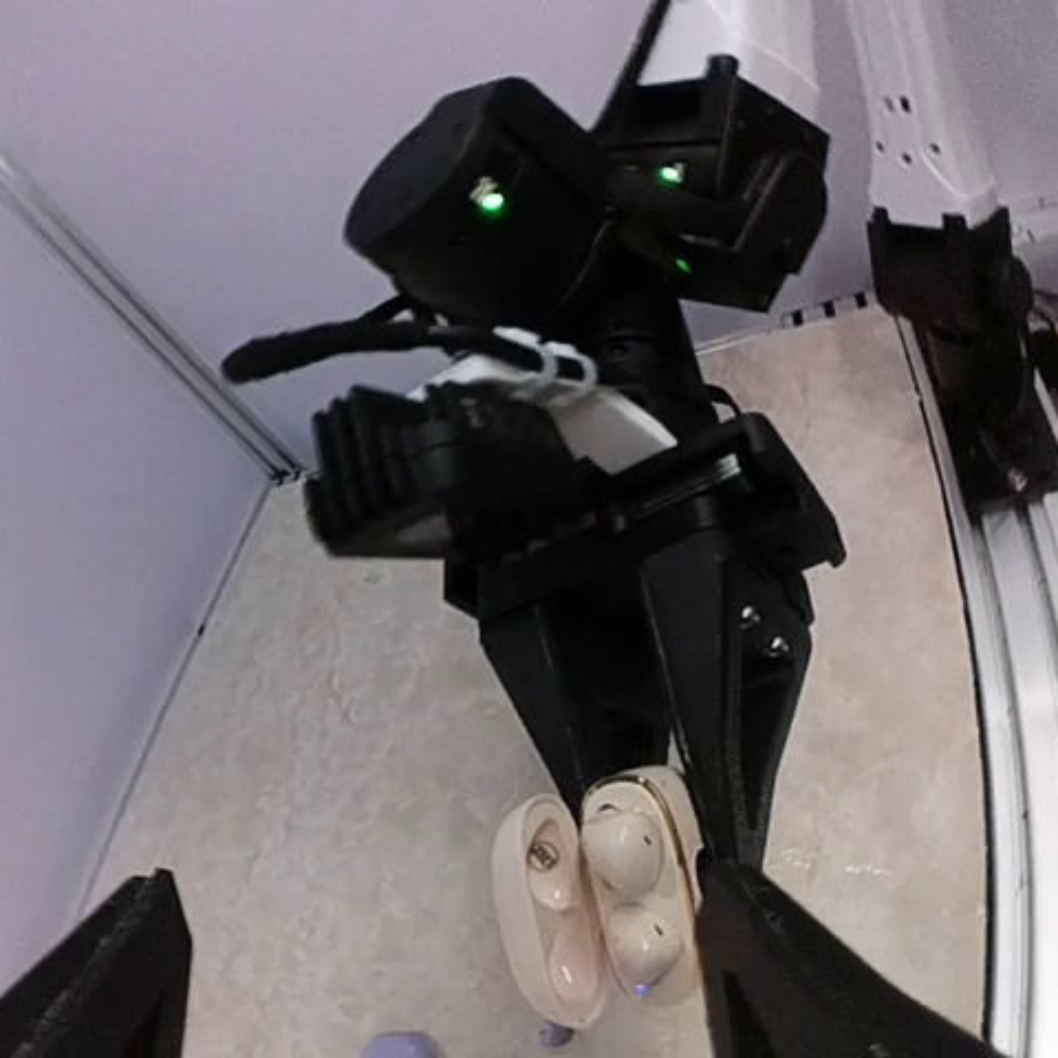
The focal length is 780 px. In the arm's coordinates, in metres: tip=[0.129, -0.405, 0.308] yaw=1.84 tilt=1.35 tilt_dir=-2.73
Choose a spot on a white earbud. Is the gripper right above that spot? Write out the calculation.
White earbud: at (622, 847)
Spot straight below the gripper: (649, 1010)
Gap right in the picture: about 0.009 m (measured parallel to the ground, though from here the point appears left of the landing spot)
Gap up in the picture: about 0.028 m
Picture right, in the arm's axes = (cos(yaw), sin(yaw)) = (cos(1.84), sin(1.84)) = (-0.266, 0.964)
Picture up, in the arm's axes = (-sin(yaw), cos(yaw)) = (-0.964, -0.266)
Move = gap right * picture right + gap up * picture up = 0.009 * (-0.266, 0.964) + 0.028 * (-0.964, -0.266) = (-0.029, 0.001) m
Target = tip + move = (0.129, -0.405) + (-0.029, 0.001) = (0.100, -0.404) m
Distance to move = sqrt((-0.029)^2 + 0.001^2) = 0.029 m
Lined up (within 0.02 m)? 0.029 >= 0.02, so no
